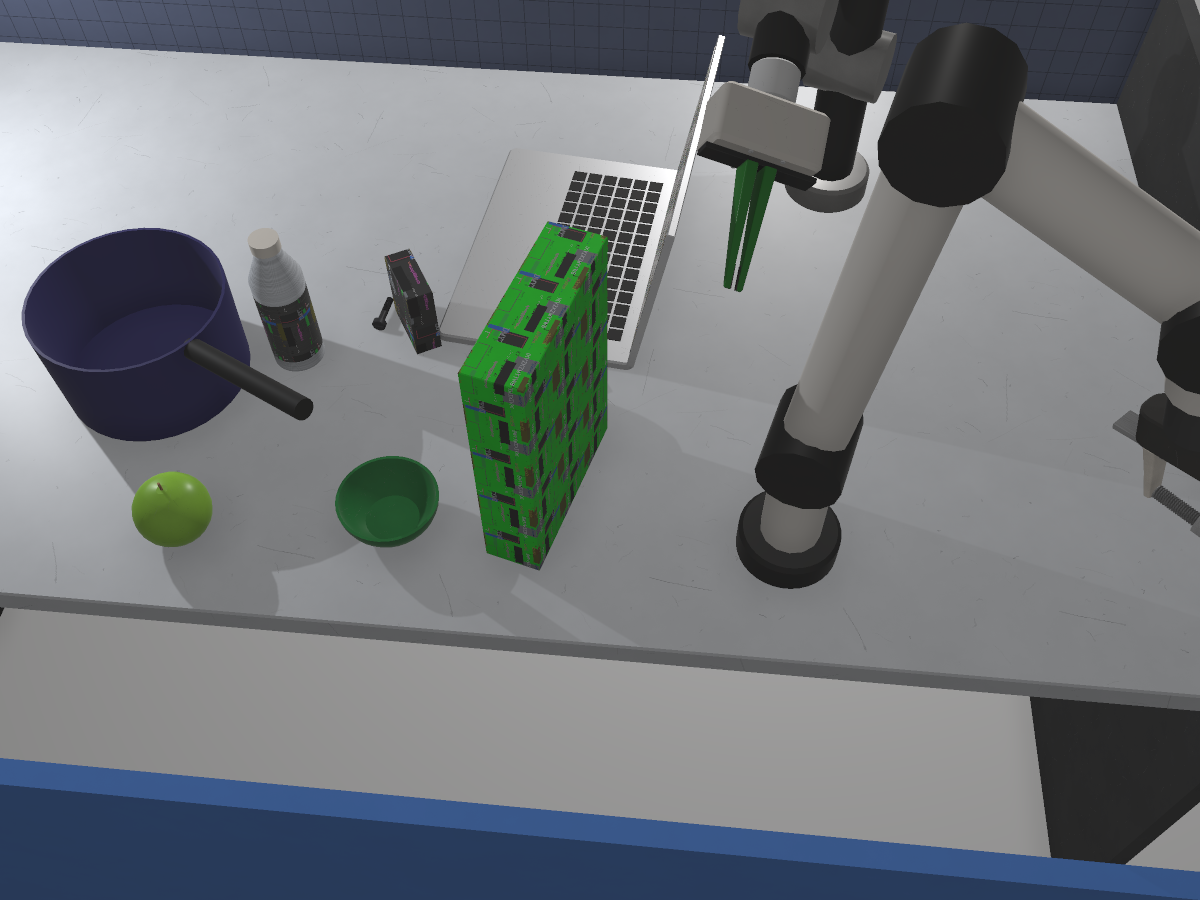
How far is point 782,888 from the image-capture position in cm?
89.0

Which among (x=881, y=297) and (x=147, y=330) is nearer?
(x=881, y=297)

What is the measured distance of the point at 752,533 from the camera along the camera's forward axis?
108.8 centimetres

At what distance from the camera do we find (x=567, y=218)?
137.6 centimetres

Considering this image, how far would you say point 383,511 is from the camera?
114.1 cm

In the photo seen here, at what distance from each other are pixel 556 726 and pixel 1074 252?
1146 mm

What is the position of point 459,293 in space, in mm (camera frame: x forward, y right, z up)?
(1306, -159, 177)

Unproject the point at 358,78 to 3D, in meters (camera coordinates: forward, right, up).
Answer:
(1.560, -0.326, 0.502)

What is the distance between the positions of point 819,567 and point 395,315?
55.7cm

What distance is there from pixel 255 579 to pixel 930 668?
0.634m

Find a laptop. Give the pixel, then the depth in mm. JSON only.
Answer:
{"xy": [585, 205], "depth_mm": 1390}

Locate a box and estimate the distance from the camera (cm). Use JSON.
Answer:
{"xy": [413, 301], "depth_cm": 120.4}

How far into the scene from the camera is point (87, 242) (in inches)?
47.62

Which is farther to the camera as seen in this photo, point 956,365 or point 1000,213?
point 1000,213

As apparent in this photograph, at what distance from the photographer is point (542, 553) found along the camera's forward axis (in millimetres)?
1095

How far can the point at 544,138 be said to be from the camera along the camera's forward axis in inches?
58.43

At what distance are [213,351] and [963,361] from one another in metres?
0.782

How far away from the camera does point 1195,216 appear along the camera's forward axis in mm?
1258

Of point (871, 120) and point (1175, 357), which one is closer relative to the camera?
point (1175, 357)
